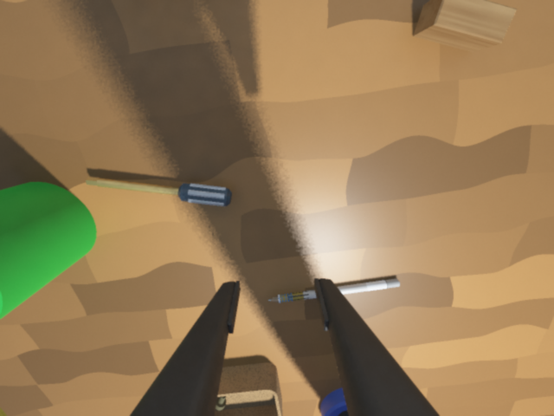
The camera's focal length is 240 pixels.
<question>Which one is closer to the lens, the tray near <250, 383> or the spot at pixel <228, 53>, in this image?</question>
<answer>spot at pixel <228, 53></answer>
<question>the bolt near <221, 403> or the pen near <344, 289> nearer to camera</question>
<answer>pen</answer>
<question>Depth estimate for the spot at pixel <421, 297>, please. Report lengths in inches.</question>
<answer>11.4</answer>
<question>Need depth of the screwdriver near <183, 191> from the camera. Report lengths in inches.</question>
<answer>8.6</answer>
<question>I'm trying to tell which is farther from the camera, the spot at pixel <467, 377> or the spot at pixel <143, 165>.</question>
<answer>spot at pixel <467, 377></answer>
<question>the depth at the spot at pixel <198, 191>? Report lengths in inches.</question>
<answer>8.7</answer>
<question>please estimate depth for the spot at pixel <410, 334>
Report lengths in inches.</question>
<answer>12.3</answer>
